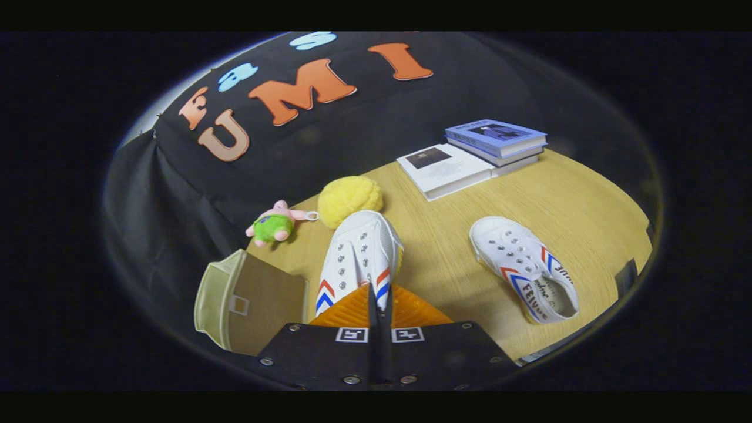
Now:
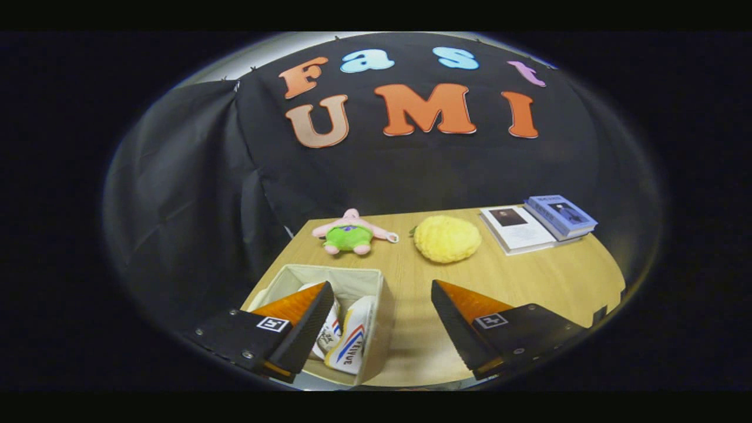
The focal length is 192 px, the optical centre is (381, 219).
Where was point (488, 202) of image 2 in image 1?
[414, 150]
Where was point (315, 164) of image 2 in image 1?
[243, 173]
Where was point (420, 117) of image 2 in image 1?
[296, 99]
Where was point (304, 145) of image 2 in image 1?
[225, 161]
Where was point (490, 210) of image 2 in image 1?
[407, 157]
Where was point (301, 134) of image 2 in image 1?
[218, 153]
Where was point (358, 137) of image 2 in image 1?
[258, 137]
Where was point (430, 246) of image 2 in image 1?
[321, 215]
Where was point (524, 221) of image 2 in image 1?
[447, 156]
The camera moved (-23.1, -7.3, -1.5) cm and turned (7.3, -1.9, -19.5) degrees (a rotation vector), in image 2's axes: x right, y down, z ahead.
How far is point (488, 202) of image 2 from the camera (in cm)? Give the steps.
In image 1: (414, 150)
Lens distortion: too large to triangulate
Depth ≈ 74.0 cm
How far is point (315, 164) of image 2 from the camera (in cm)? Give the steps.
In image 1: (243, 173)
Lens distortion: too large to triangulate
Depth ≈ 75.9 cm
